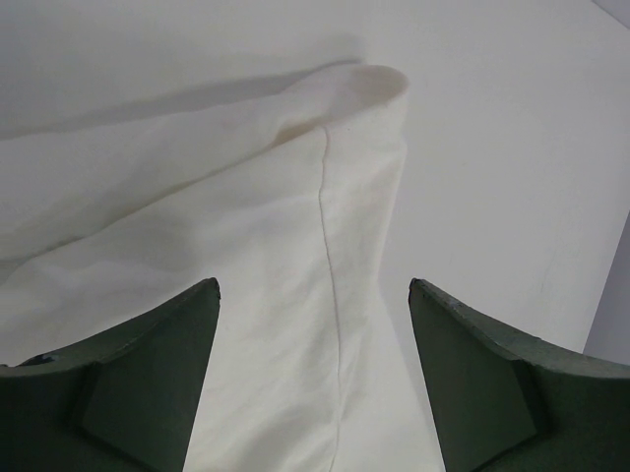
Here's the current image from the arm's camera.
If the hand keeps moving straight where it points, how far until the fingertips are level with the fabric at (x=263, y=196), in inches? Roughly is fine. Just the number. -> 2
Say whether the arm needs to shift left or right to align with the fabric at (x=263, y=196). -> left
